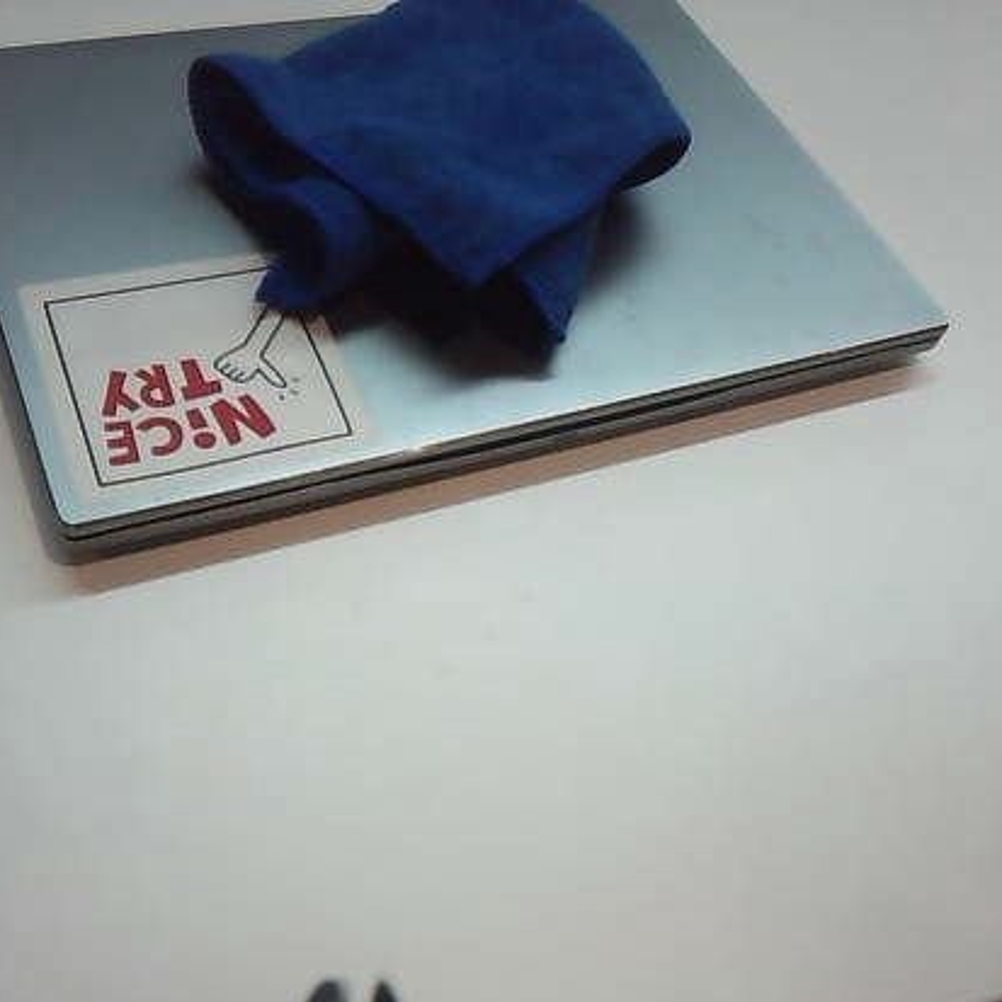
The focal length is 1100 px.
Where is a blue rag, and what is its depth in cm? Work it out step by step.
Pixel: (471, 132)
Edges: (219, 169), (665, 169)
Apparent size = 665 - 219 = 446 px
True size ≈ 15.8 cm
Depth = focal length · true size / apparent size = 1100 · 15.8 / 446 = 39.0 cm
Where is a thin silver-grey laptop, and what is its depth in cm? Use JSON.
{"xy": [190, 411], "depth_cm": 33.3}
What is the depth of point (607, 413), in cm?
36.5
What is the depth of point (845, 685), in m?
0.34
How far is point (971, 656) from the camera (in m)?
0.35
